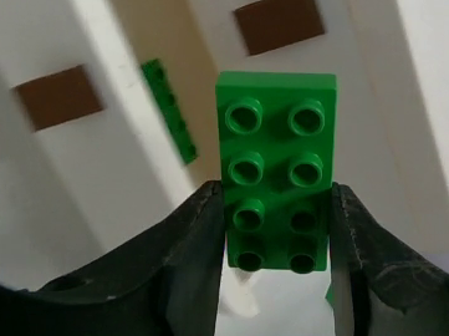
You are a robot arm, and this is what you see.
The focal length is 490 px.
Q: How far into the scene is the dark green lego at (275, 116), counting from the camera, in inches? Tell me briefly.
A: The range from the camera to the dark green lego at (275, 116) is 5.0 in.
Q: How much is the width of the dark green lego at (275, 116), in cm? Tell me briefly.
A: In reality, the dark green lego at (275, 116) is 3.0 cm wide.
